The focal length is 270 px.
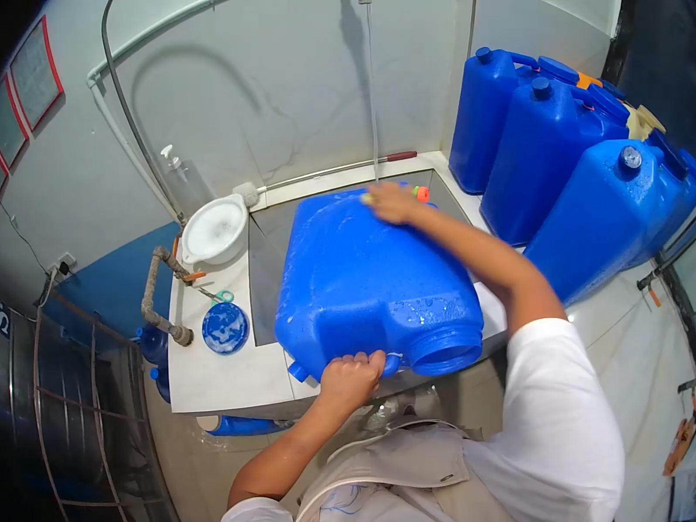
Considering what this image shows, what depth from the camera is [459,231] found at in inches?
13.33

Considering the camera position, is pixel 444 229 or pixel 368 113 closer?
pixel 444 229

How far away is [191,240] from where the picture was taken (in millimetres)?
651

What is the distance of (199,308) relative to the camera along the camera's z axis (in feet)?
2.008

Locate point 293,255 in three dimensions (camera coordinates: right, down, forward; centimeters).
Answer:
(-9.9, -1.0, 48.2)

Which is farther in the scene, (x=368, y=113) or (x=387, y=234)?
(x=368, y=113)

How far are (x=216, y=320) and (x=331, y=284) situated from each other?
13.36 inches

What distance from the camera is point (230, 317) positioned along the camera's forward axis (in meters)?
0.566

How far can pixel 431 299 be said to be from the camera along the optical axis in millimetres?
359

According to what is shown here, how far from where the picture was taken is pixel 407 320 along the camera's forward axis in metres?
0.355

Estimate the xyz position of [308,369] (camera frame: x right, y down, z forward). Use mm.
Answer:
(-65, 172, 400)

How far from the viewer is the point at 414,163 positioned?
0.795m

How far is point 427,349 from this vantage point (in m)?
0.357

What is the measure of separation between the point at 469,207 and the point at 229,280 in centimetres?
68.3

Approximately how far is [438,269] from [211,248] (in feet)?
1.807

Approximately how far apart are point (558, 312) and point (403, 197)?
310mm

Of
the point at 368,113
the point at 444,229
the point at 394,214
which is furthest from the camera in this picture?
the point at 368,113

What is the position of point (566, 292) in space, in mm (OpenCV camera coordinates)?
(435, 65, 404)

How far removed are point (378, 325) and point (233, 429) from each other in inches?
39.44

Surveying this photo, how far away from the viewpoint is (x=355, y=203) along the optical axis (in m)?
0.535

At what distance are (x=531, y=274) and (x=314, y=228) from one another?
1.281ft

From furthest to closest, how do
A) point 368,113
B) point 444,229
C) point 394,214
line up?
point 368,113 → point 394,214 → point 444,229
